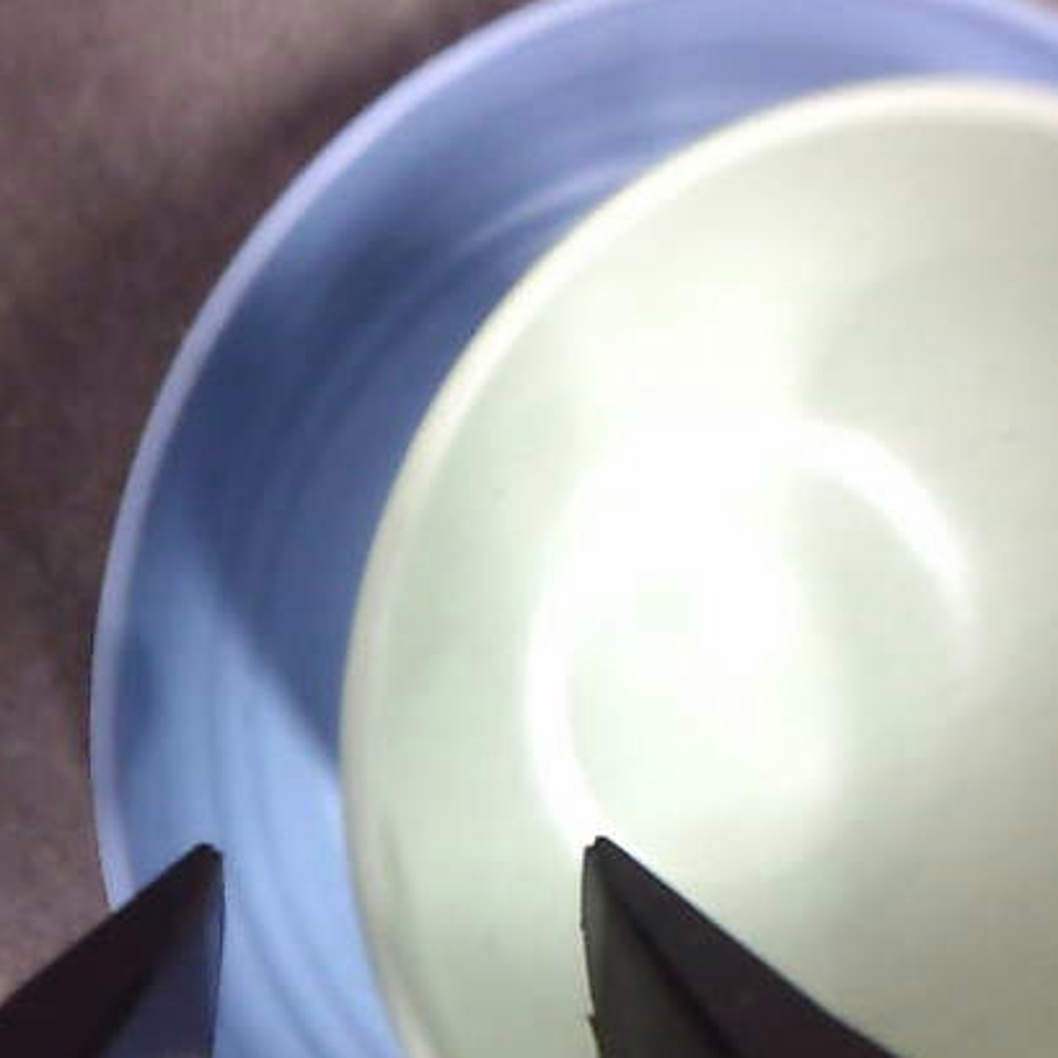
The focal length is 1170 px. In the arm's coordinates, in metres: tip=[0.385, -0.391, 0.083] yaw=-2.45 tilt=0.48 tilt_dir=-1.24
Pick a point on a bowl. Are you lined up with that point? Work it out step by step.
Bowl: at (779, 642)
Spot straight below the gripper: (416, 876)
Offset right in the picture: about 0.065 m
Offset up in the picture: about 0.027 m
Picture right, in the arm's axes = (cos(yaw), sin(yaw)) = (cos(-2.45), sin(-2.45)) = (-0.770, -0.638)
Picture up, in the arm's axes = (-sin(yaw), cos(yaw)) = (0.638, -0.770)
Move = offset right * picture right + offset up * picture up = 0.065 * (-0.770, -0.638) + 0.027 * (0.638, -0.770) = (-0.033, -0.062) m
New position = tip + move = (0.385, -0.391) + (-0.033, -0.062) = (0.352, -0.453) m
Length of the move = sqrt((-0.033)^2 + (-0.062)^2) = 0.070 m
Lined up (within 0.02 m)? 0.070 >= 0.02, so no
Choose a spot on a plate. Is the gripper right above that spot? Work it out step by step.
Plate: at (231, 622)
Spot straight below the gripper: (416, 876)
Offset right in the picture: about -0.019 m
Offset up in the picture: about 0.029 m
Picture right, in the arm's axes = (cos(yaw), sin(yaw)) = (cos(-2.45), sin(-2.45)) = (-0.770, -0.638)
Picture up, in the arm's axes = (-sin(yaw), cos(yaw)) = (0.638, -0.770)
Move = offset right * picture right + offset up * picture up = -0.019 * (-0.770, -0.638) + 0.029 * (0.638, -0.770) = (0.033, -0.010) m
New position = tip + move = (0.385, -0.391) + (0.033, -0.010) = (0.418, -0.401) m
Length of the move = sqrt(0.033^2 + (-0.010)^2) = 0.034 m
Lined up (within 0.02 m)? 0.034 >= 0.02, so no
